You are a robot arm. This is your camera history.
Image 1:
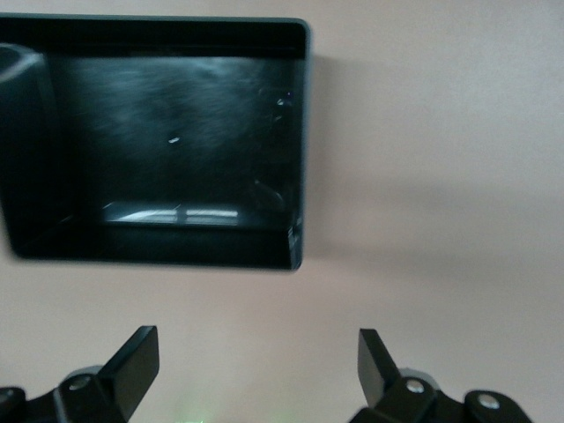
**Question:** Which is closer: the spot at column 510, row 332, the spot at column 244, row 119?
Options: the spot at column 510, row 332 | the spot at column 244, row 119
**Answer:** the spot at column 244, row 119

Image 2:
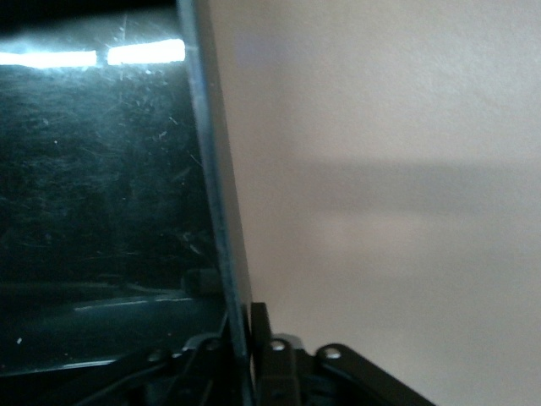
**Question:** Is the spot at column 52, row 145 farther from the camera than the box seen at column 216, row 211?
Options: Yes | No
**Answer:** Yes

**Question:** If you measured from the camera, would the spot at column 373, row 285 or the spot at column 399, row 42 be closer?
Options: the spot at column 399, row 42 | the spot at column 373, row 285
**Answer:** the spot at column 399, row 42

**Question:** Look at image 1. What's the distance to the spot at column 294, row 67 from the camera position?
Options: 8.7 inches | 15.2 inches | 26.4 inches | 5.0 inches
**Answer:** 15.2 inches

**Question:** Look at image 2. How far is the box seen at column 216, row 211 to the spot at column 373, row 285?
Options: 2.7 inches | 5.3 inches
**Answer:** 5.3 inches

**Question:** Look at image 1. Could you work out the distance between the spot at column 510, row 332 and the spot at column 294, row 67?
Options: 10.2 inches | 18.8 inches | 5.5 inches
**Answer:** 18.8 inches

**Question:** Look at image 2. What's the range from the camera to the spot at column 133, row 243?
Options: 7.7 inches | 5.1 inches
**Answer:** 7.7 inches

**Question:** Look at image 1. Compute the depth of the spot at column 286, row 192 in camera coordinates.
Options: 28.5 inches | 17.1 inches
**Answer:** 17.1 inches

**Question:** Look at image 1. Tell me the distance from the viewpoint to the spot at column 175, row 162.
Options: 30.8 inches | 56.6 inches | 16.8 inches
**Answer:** 16.8 inches

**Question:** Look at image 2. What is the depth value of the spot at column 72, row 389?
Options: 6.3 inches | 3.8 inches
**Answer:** 3.8 inches

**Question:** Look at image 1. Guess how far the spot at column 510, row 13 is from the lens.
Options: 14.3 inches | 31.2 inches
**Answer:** 14.3 inches

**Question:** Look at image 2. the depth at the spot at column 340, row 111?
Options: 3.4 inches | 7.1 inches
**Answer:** 7.1 inches

